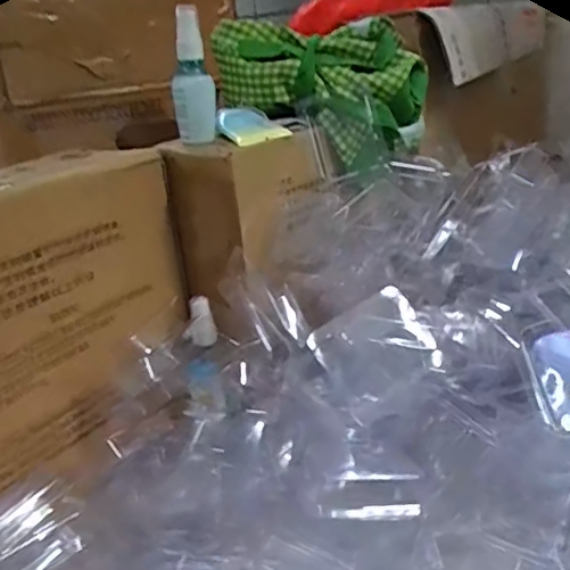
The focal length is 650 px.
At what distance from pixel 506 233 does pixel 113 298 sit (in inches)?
14.25

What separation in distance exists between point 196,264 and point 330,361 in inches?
8.04

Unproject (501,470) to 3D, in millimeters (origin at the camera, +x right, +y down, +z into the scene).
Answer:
(162, 139, 479)

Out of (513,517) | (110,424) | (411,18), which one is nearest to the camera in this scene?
(513,517)

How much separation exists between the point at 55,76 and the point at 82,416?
434 mm

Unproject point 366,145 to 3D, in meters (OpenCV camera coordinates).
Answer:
(0.086, -0.147, 0.680)

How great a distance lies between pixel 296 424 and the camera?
522 mm

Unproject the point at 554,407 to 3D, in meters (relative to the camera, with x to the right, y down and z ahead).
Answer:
(0.193, 0.088, 0.459)

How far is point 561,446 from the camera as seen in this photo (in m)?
0.463

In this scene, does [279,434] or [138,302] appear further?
[138,302]

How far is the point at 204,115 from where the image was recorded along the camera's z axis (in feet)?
2.074

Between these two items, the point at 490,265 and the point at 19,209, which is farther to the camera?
the point at 490,265

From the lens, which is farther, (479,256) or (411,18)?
(411,18)

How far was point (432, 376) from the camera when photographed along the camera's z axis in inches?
19.81

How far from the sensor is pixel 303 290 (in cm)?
64.2

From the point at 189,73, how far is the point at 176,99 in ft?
0.117

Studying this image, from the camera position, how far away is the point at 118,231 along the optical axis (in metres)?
0.575

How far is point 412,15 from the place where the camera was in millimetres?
719

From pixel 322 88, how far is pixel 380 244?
7.25 inches

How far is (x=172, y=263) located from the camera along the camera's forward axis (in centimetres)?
63.5

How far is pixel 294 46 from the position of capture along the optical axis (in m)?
0.683

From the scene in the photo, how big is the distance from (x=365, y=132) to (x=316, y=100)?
6.0 centimetres

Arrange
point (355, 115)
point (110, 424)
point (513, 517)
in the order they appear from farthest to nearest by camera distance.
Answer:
point (355, 115) > point (110, 424) > point (513, 517)
